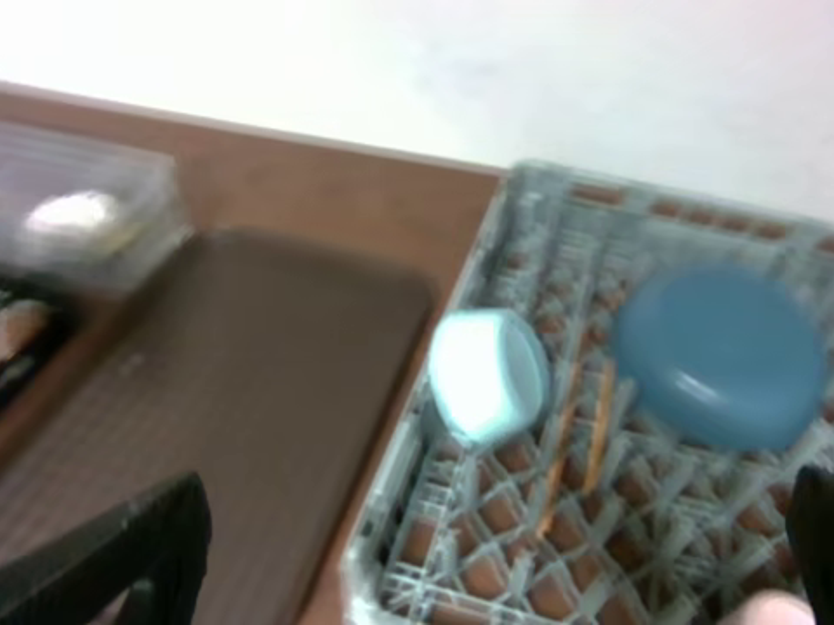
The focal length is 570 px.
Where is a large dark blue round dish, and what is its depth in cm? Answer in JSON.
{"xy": [718, 344], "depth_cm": 48.4}
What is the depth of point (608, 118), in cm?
70.8
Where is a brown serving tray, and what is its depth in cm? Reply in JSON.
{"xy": [235, 391], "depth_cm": 53.9}
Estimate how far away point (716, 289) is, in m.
0.527
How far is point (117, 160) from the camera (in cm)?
62.5
